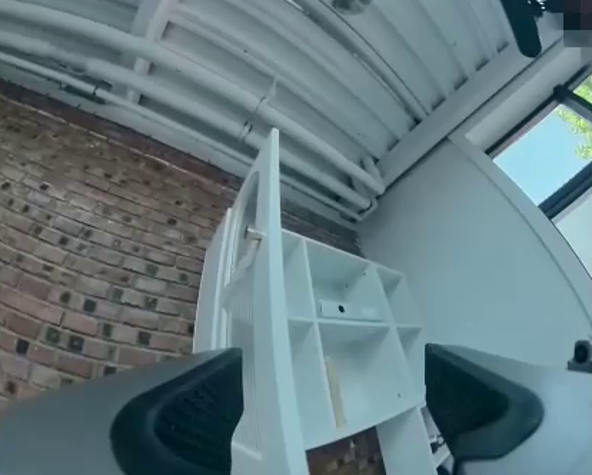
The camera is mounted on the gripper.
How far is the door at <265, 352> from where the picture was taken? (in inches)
About 8.1 in from the camera.

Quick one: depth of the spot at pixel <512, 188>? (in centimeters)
I'd estimate 87.0 cm.

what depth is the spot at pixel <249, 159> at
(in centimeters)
About 130.9 cm from the camera.

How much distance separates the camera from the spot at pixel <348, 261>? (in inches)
39.8 in.

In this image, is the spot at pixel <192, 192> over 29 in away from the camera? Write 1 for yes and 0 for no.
1

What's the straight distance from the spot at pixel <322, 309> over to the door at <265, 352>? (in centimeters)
approx 50.7 cm

